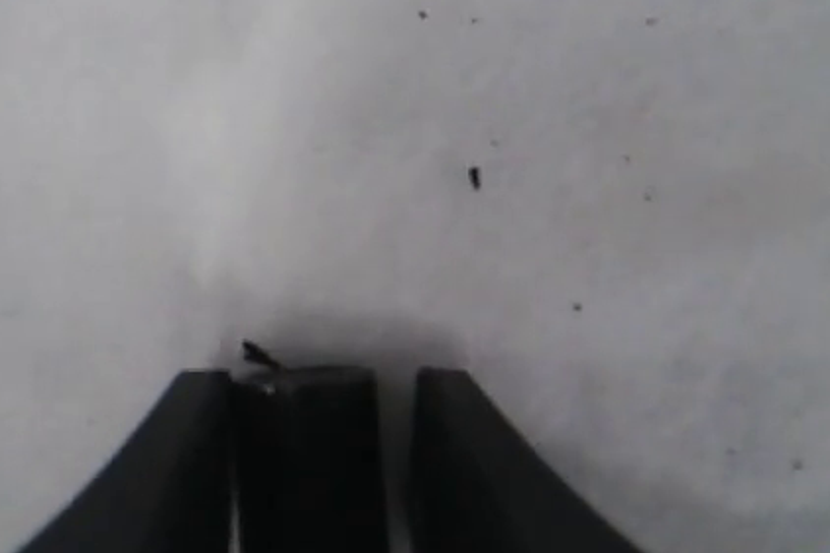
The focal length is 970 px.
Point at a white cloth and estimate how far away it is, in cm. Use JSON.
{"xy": [274, 50], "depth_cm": 13.0}
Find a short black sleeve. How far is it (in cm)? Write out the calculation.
Position in the image: (317, 540)
Edge pixels: (241, 535), (388, 524)
Size in the image = sqrt((388 - 241)^2 + (535 - 524)^2) = 147 px
Real size: about 1.7 cm
Distance = focal length * real size / size in the image = 970 * 1.7 / 147 = 11.2 cm
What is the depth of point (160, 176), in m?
0.131
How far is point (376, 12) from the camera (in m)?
0.129
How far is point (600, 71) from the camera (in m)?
0.125
